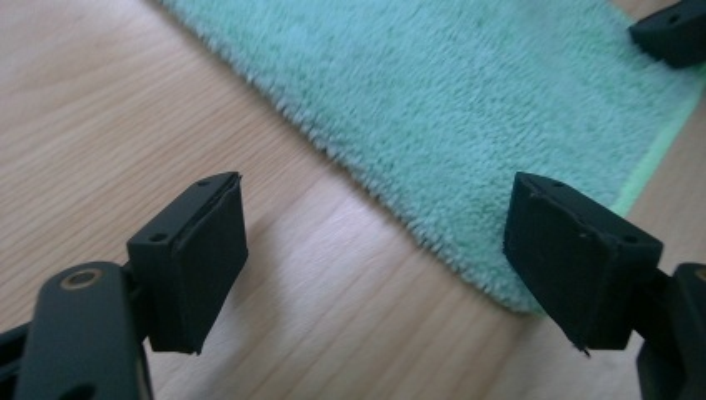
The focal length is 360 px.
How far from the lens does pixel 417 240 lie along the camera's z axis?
0.11 m

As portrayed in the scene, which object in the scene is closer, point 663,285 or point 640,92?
point 663,285

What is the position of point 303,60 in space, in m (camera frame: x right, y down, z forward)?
(-0.018, -0.051, 0.132)

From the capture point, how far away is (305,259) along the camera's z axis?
0.353 feet

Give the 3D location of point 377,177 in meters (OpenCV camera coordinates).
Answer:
(0.007, -0.007, 0.107)

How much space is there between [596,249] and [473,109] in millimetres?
62

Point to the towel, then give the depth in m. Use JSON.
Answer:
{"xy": [433, 109], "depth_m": 0.115}

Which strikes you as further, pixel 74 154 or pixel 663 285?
pixel 74 154

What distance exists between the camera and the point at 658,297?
6.2cm

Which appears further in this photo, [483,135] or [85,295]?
[483,135]

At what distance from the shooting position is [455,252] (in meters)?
0.10

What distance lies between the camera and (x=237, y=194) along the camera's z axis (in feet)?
0.29

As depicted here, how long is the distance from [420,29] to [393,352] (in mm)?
110

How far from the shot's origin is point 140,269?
6.6cm

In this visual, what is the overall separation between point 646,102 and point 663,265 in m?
0.05

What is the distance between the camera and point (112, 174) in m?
0.12

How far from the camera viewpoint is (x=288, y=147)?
0.12 meters

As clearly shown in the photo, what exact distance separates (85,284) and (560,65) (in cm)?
14.9
